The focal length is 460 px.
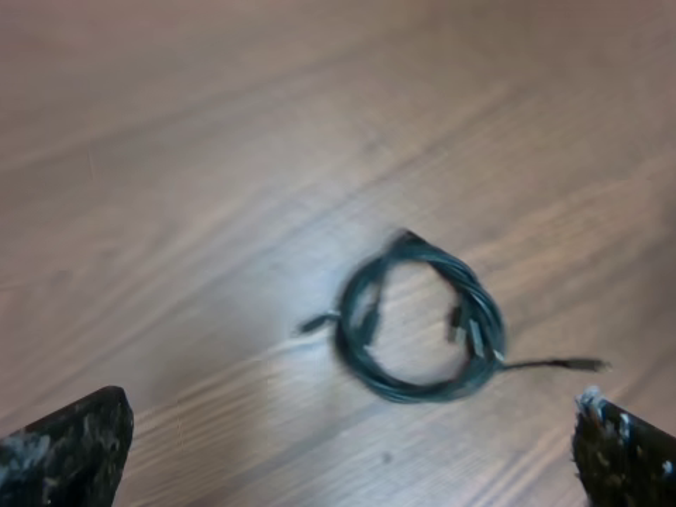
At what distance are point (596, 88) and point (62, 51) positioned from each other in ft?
1.691

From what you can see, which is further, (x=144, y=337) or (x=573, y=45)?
(x=573, y=45)

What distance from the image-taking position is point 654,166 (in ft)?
1.493

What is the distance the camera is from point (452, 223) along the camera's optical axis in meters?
0.412

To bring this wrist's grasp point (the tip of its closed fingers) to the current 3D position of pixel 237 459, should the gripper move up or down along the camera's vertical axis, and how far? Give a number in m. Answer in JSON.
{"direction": "down", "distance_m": 0.122}

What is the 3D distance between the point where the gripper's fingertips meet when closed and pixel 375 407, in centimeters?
28.8

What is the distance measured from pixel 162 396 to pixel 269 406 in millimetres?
80

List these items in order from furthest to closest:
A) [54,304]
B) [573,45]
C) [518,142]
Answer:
[573,45], [518,142], [54,304]

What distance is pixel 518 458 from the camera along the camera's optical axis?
0.372 m

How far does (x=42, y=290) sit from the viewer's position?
358 millimetres

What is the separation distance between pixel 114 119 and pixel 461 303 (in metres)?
0.337

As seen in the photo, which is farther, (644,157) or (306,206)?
(644,157)

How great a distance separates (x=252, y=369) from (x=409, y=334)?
0.429 ft

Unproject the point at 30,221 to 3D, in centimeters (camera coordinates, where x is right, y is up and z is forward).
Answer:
(-24.1, 2.5, 36.8)

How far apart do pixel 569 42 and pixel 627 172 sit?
153 millimetres

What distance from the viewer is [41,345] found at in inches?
13.74

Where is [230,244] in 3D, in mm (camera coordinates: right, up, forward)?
(-88, 8, 384)

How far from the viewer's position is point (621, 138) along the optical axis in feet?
1.501

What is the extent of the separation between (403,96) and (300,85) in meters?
0.098

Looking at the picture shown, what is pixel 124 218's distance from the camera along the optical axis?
0.377 meters

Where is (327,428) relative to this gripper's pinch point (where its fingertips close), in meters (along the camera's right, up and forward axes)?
(-0.011, -0.104, 0.264)

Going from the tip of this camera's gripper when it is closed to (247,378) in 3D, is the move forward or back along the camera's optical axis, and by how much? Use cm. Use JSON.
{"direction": "forward", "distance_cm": 26.6}

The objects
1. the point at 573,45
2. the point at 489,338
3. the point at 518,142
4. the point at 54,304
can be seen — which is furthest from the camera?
the point at 573,45

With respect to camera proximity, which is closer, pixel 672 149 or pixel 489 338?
pixel 489 338

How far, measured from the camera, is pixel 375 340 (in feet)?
1.246

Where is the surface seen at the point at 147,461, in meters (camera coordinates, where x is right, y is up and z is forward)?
(-0.139, -0.152, 0.340)

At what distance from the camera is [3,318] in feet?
1.148
